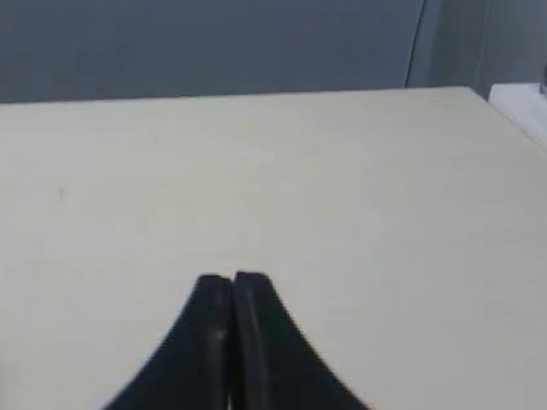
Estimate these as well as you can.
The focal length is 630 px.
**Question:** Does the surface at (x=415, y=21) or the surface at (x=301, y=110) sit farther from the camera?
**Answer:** surface at (x=415, y=21)

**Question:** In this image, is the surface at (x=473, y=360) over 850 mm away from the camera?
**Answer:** No.

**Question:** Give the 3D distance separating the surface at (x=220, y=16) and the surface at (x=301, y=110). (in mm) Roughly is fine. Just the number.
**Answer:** 339

